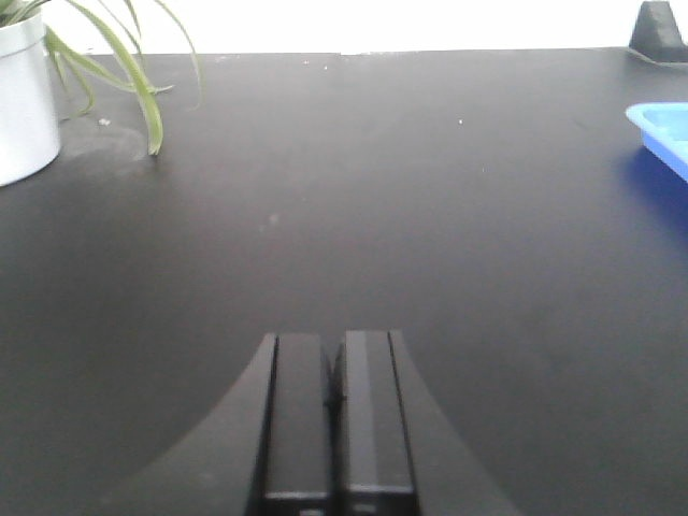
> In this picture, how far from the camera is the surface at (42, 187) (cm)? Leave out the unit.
47.2
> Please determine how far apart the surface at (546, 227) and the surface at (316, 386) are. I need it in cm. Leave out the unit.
35.7
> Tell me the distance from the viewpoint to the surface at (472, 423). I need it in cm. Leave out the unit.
26.7
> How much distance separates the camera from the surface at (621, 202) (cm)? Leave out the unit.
44.0
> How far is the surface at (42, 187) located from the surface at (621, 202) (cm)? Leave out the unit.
49.4
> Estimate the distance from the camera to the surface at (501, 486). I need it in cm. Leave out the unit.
23.9
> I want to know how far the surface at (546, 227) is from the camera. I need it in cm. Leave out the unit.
41.3
